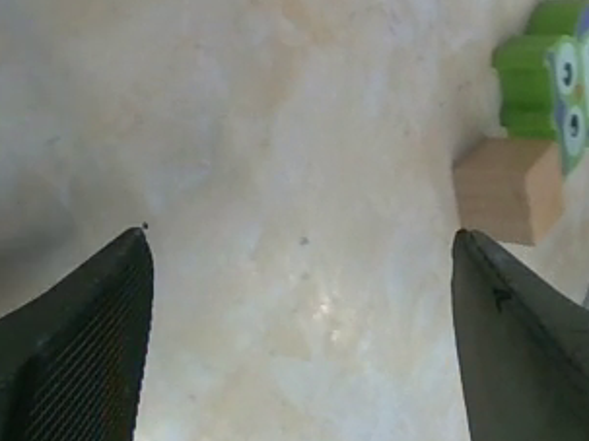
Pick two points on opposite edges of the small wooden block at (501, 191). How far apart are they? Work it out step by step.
Actual span: about 3.3 cm
Edges: (455, 191), (562, 191)
Apparent span = 562 - 455 = 107 px
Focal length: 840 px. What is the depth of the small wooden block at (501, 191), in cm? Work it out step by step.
Distance from the camera = focal length * actual span / apparent span = 840 * 3.3 / 107 = 25.9 cm
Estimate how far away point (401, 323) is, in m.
0.244
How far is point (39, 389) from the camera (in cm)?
8.5
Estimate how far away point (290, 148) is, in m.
0.199
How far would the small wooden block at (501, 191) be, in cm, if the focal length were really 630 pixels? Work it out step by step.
Distance from the camera = focal length * actual span / apparent span = 630 * 3.3 / 107 = 19.4 cm
